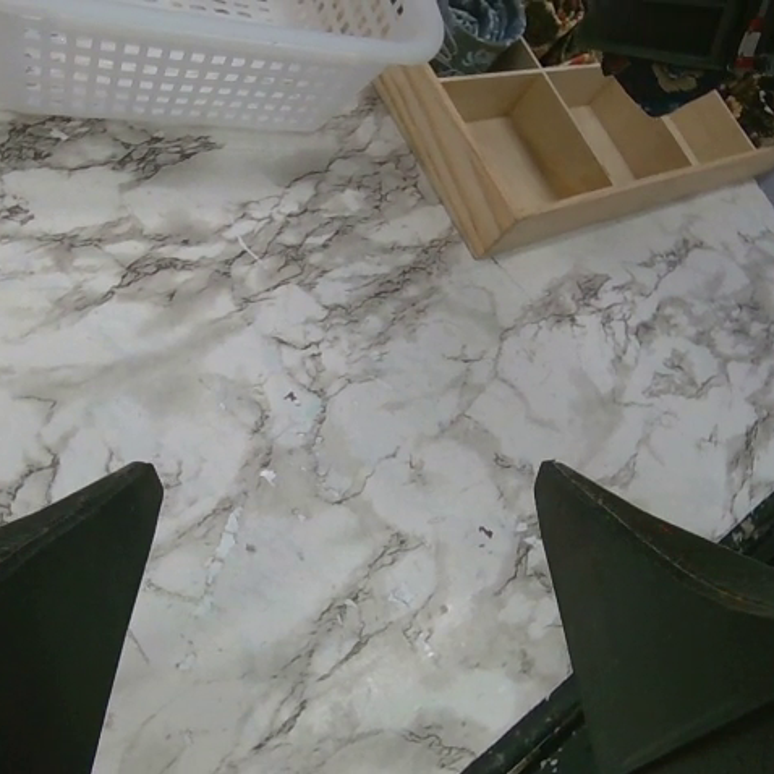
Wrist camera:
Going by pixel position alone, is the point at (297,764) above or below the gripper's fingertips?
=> Below
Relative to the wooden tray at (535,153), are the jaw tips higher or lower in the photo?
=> Lower
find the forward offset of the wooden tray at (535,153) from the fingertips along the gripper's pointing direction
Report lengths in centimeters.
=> 39.5 cm
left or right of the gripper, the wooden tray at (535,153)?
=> Right
